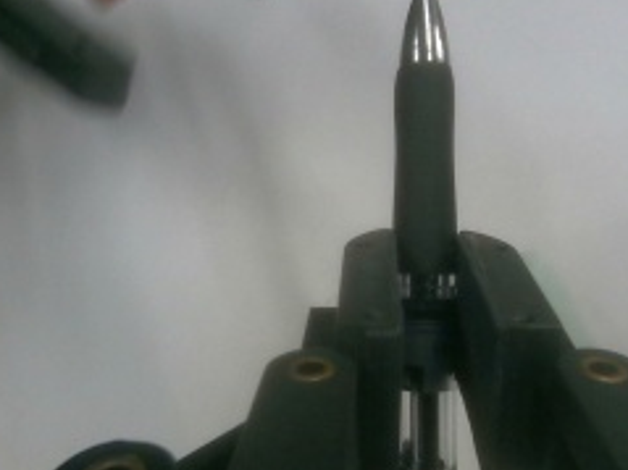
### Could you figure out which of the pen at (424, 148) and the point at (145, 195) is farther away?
point at (145, 195)

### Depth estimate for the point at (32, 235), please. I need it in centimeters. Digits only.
23.9

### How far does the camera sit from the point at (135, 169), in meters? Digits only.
0.250

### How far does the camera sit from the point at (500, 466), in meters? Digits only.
0.072

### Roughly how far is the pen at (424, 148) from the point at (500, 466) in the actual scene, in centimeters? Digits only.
4.6

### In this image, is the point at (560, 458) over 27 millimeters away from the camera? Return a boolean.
true

